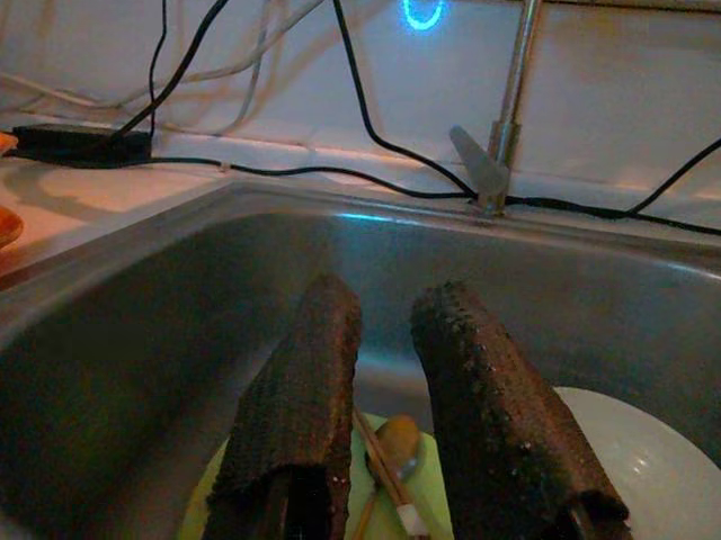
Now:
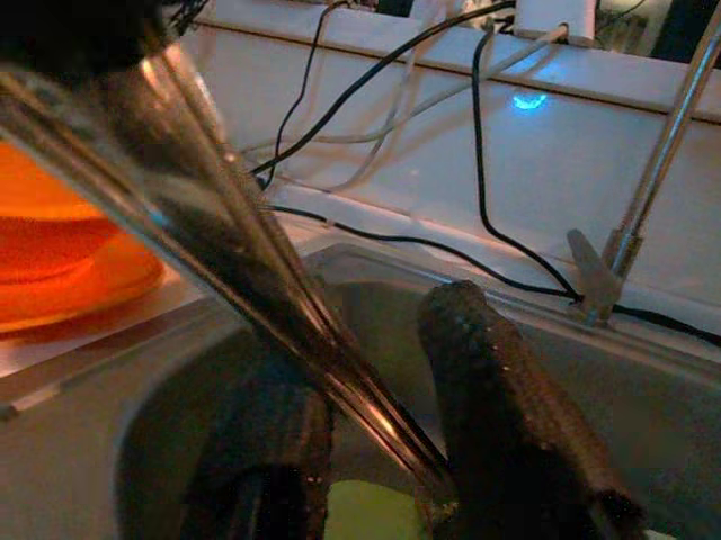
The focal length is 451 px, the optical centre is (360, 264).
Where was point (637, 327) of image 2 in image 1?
[531, 213]
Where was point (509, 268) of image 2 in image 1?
[410, 180]
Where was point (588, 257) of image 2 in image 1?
[473, 150]
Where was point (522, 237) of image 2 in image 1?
[416, 147]
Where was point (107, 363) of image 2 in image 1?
out of view
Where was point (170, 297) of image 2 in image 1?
[38, 250]
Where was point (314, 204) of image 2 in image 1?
[207, 150]
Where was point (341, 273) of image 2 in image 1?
[238, 209]
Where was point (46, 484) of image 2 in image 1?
out of view
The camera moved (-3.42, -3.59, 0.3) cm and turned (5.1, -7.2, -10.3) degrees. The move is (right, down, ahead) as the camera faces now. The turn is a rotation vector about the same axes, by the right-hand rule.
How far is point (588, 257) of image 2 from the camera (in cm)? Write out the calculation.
Match in image 1: (473, 150)
Lens distortion: small
With the camera's turn undone = (473, 150) rotated by (-5.1, 7.2, 10.3) degrees = (549, 215)
Parallax in y = 215 − 257 = -42 px
Pixels from centre = 215 − 264 = -49 px
Depth = (focal length × move down − pixels from centre × move ahead) / parallax = (451 × (-3.59) − (-49) × 0.3) / (-42) = (-1619.09 − (-14.7)) / (-42) = -1604.39 / (-42) = 38.2 cm
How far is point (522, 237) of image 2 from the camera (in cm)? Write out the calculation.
Match in image 1: (416, 147)
Lens distortion: small
With the camera's turn undone = (416, 147) rotated by (-5.1, 7.2, 10.3) degrees = (490, 203)
Parallax in y = 203 − 237 = -34 px
Pixels from centre = 203 − 264 = -61 px
Depth = (focal length × move down − pixels from centre × move ahead) / parallax = (451 × (-3.59) − (-61) × 0.3) / (-34) = (-1619.09 − (-18.3)) / (-34) = -1600.79 / (-34) = 47.1 cm
